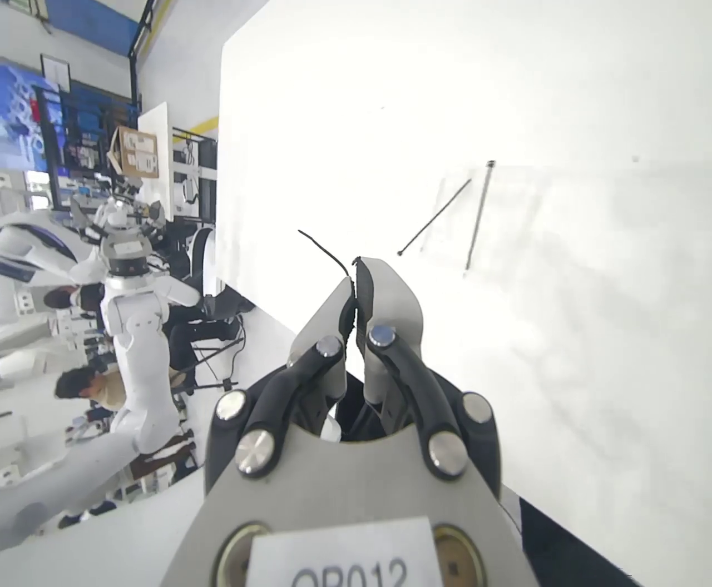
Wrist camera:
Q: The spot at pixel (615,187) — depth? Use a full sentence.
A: From the lens, the spot at pixel (615,187) is about 17.9 cm away.
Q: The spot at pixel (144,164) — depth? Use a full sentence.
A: From the lens, the spot at pixel (144,164) is about 133.4 cm away.
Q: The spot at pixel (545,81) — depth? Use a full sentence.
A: From the lens, the spot at pixel (545,81) is about 20.0 cm away.
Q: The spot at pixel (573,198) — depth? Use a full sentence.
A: From the lens, the spot at pixel (573,198) is about 19.5 cm away.
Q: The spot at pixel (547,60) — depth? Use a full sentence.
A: From the lens, the spot at pixel (547,60) is about 19.8 cm away.
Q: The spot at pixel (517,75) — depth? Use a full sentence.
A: From the lens, the spot at pixel (517,75) is about 21.2 cm away.
